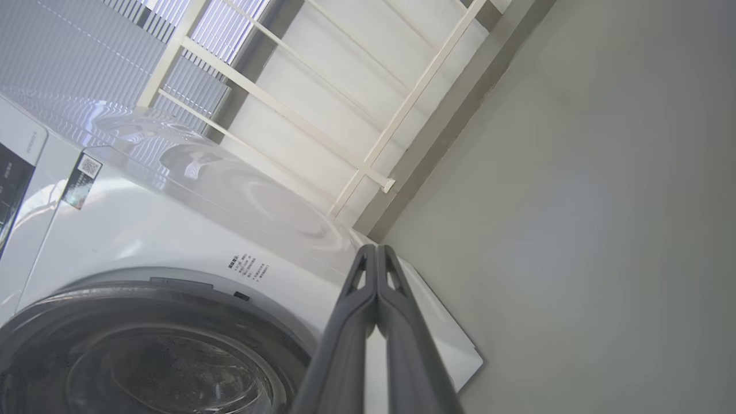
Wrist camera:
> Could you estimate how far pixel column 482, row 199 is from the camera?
Looks like 792mm.
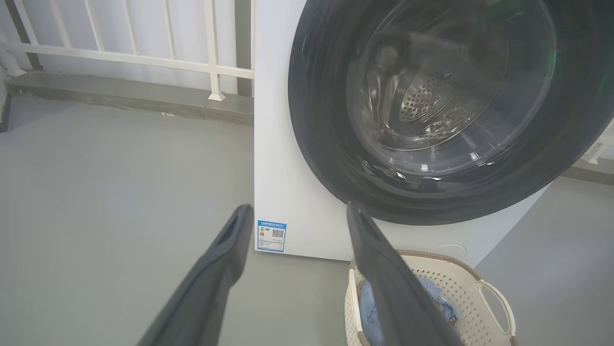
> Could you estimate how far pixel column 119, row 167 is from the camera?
Looks like 788mm.
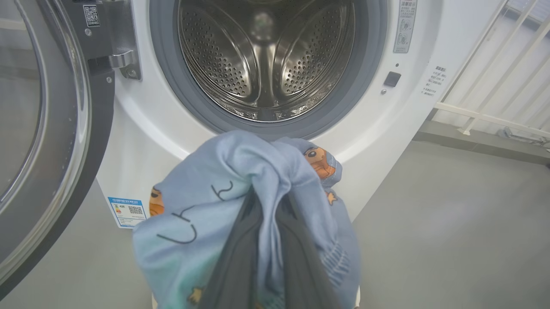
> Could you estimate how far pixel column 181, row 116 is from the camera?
Looks like 336mm.
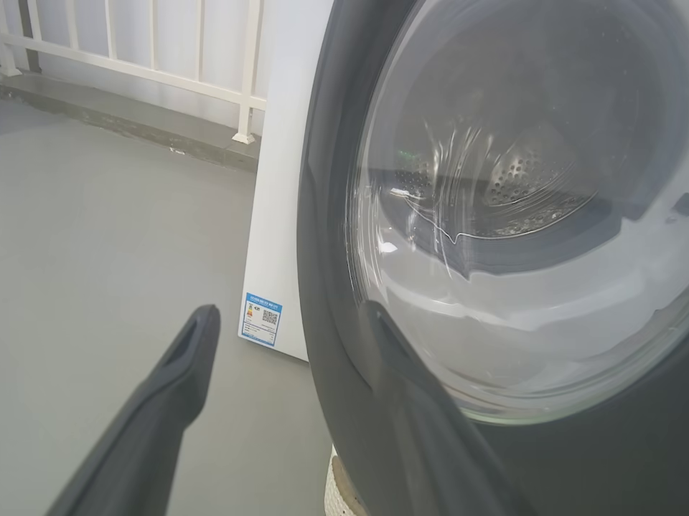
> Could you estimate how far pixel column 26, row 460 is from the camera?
Looks like 405mm.
